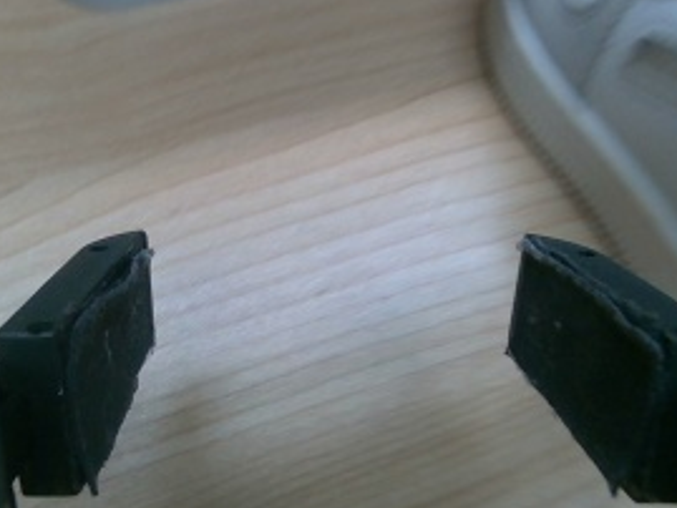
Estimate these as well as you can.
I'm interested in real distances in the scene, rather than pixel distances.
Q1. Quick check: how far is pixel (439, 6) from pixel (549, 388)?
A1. 143 mm.

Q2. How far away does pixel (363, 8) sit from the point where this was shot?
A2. 183 mm.

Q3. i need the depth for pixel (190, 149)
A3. 148 mm.

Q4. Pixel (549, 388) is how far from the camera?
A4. 91 mm.

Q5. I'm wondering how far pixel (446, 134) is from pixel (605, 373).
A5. 96 mm.

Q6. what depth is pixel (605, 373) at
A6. 78 mm.

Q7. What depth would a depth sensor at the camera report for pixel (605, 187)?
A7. 138 mm.

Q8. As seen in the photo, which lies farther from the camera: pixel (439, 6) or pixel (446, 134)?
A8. Pixel (439, 6).

